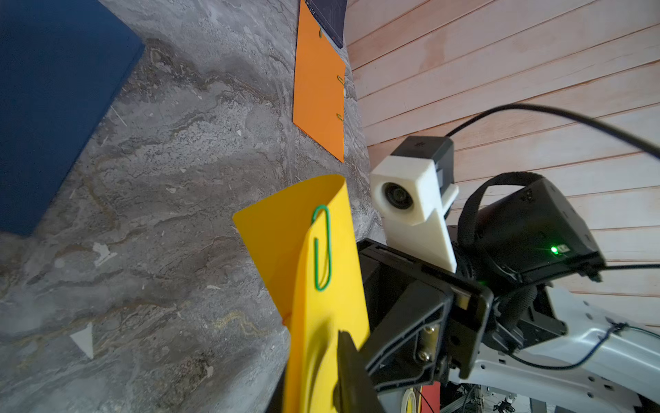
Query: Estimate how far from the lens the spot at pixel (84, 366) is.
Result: around 13.7 cm
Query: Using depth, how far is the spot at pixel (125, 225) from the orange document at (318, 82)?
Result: around 33.9 cm
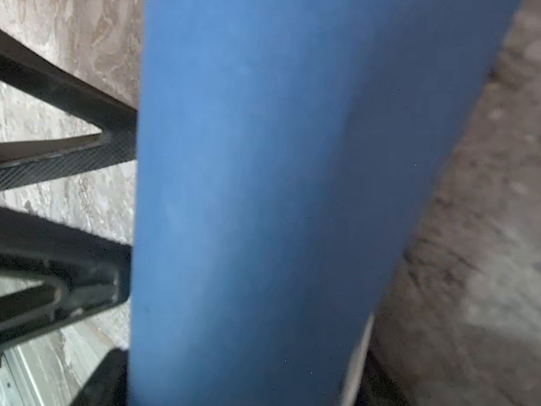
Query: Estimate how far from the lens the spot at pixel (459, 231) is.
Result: around 8.2 cm
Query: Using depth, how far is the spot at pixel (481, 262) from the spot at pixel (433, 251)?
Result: around 0.8 cm
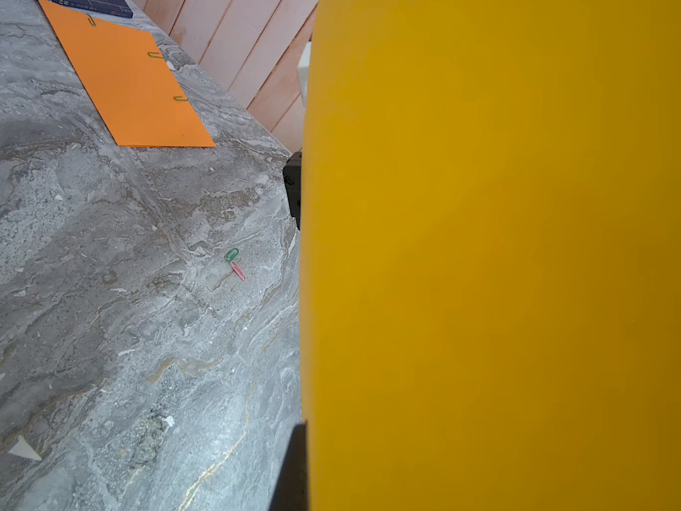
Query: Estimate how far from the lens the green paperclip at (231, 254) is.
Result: around 41.2 cm
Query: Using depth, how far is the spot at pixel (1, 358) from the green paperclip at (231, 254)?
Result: around 23.4 cm
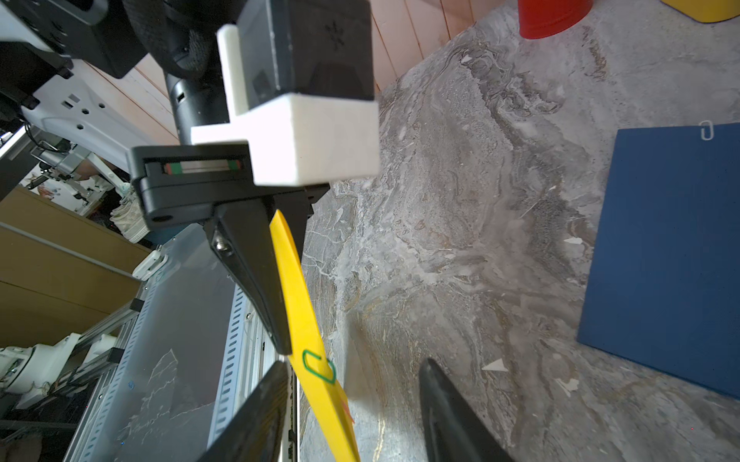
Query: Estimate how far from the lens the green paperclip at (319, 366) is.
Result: around 11.4 cm
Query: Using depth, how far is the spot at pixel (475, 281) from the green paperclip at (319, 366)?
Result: around 21.5 cm
